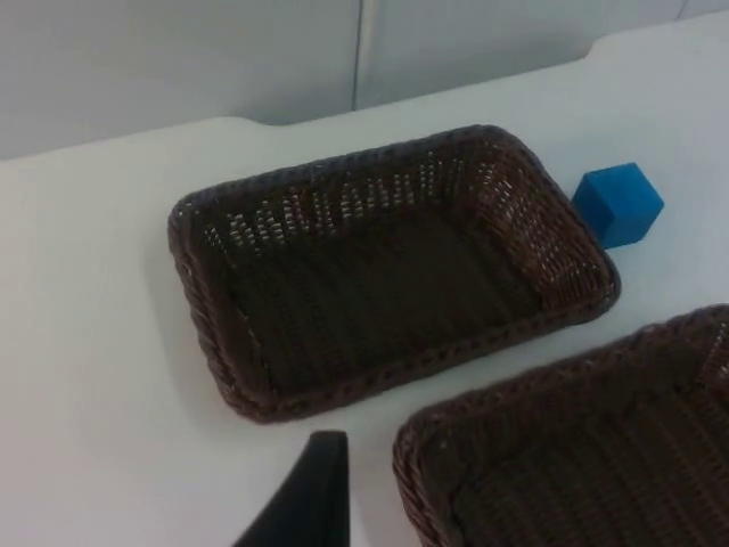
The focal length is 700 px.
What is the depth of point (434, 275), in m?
0.555
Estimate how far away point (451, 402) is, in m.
0.441
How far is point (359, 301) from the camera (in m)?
0.534
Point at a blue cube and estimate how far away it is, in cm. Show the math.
Position in the image: (616, 203)
Opposite edges: (595, 170), (642, 237)
Apparent span = sqrt((642 - 595)**2 + (237 - 170)**2) = 82 px
Actual span ~ 7.2 cm
Distance from the camera = focal length * actual span / apparent span = 700 * 7.2 / 82 = 61.5 cm
